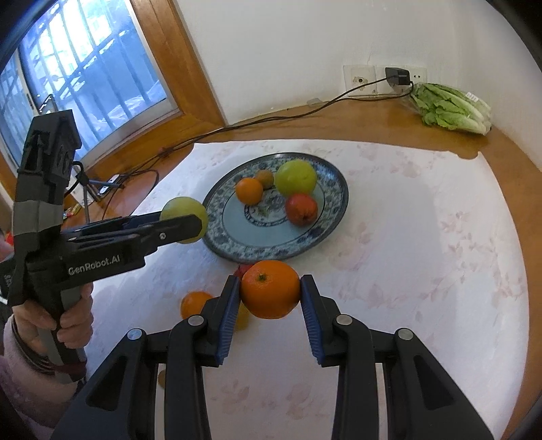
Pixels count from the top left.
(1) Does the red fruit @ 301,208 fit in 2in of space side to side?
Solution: Yes.
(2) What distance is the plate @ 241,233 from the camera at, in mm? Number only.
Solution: 227
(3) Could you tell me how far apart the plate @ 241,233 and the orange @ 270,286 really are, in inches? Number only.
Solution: 5.0
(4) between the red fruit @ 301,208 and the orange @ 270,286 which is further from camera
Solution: red fruit
